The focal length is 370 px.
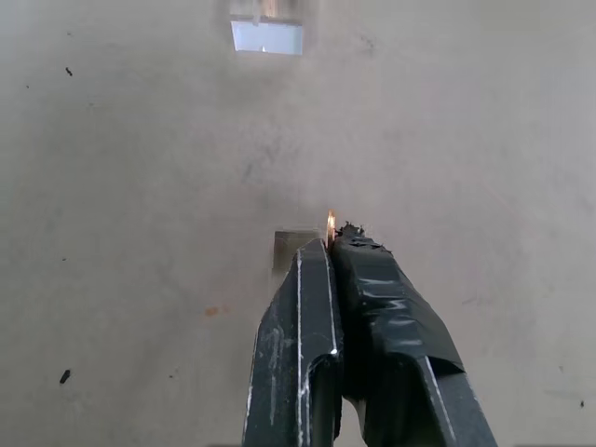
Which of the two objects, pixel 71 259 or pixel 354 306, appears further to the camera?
pixel 71 259

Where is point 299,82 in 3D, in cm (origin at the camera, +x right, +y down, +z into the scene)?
(0.4, -5.8, 15.5)

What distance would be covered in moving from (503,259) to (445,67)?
0.088 m

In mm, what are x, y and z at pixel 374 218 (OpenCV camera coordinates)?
(31, -1, 134)

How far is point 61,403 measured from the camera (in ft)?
0.349

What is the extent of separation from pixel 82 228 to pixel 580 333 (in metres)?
0.175

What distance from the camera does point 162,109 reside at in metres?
0.145

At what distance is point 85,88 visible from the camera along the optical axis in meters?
0.146

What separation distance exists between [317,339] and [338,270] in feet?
0.073

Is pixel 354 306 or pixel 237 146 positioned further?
pixel 237 146

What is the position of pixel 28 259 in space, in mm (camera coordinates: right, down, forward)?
(-87, 13, 121)

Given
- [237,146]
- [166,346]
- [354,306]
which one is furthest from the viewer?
[237,146]

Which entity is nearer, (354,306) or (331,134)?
(354,306)

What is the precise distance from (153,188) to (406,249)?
94 mm

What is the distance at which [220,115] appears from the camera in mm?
146

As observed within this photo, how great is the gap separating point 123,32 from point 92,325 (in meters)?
0.122

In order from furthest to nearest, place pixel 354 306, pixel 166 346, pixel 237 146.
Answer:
pixel 237 146, pixel 166 346, pixel 354 306

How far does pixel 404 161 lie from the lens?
0.473 ft

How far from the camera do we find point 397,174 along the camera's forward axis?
0.142 meters

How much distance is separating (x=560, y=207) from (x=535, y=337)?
0.053 meters

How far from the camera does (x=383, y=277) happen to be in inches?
2.78

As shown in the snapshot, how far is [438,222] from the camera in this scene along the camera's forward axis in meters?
0.136

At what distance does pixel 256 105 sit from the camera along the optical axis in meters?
0.149
